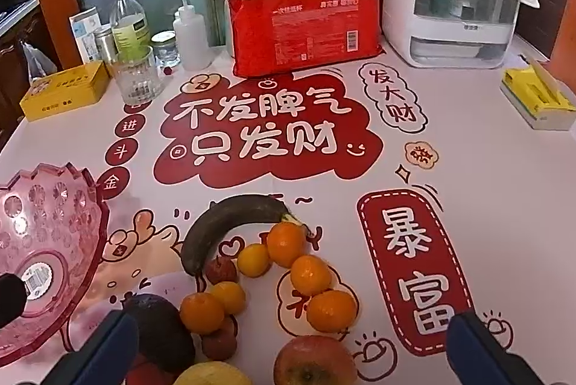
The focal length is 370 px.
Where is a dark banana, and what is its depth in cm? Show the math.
Pixel: (248, 208)
Edge pixels: (181, 252), (279, 200)
Span in the image = √((279 − 181)² + (252 − 200)²) = 111 px
Physical span ≈ 12.4 cm
Distance = focal length × physical span / span in the image = 370 × 12.4 / 111 = 41.3 cm
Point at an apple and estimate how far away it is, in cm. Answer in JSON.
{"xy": [315, 375], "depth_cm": 26.1}
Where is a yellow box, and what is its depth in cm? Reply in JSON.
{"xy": [74, 88], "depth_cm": 60.0}
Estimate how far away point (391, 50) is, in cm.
71.3
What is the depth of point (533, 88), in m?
0.529
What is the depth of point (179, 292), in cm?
37.0
